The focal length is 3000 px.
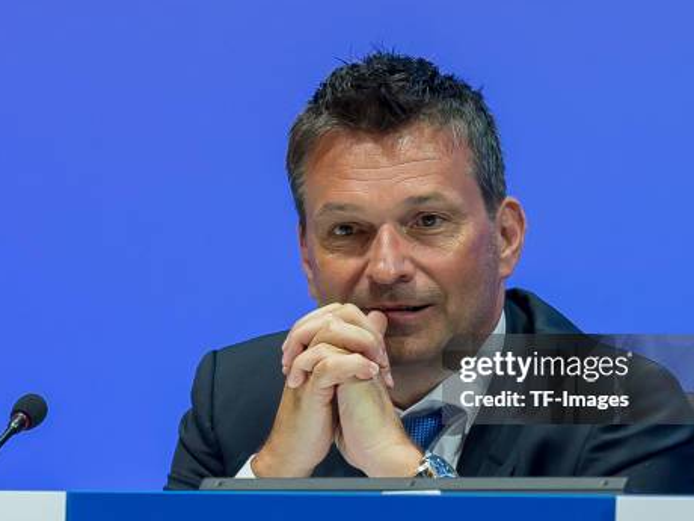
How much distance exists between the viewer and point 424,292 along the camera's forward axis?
16.5ft

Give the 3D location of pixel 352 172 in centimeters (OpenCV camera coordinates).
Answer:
(1, -15, 518)

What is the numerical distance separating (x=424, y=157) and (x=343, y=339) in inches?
27.0

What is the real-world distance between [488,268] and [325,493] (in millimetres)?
2396

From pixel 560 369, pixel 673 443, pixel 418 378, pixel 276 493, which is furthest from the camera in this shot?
pixel 418 378

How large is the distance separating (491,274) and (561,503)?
255 cm

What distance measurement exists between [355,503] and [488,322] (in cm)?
249

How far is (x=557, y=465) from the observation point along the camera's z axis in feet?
15.2

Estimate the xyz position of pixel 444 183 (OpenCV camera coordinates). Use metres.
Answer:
(0.17, -0.13, 5.13)

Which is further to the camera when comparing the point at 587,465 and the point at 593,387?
the point at 587,465

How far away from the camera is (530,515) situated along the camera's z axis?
2.76m

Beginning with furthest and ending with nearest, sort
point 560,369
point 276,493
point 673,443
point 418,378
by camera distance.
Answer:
point 418,378, point 673,443, point 560,369, point 276,493

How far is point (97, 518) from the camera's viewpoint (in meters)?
2.91

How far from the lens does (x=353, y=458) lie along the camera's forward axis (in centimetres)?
442

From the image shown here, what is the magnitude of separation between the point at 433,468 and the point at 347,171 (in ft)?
4.33

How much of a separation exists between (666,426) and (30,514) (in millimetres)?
1513

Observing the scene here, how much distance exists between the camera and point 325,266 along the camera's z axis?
17.0 feet

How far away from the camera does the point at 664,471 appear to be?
14.2 feet

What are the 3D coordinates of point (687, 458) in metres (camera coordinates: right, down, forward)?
(0.49, 0.29, 4.35)

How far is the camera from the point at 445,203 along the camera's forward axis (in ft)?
16.7

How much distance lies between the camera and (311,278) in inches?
215

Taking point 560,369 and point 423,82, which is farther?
point 423,82

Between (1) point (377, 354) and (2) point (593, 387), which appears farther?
(1) point (377, 354)
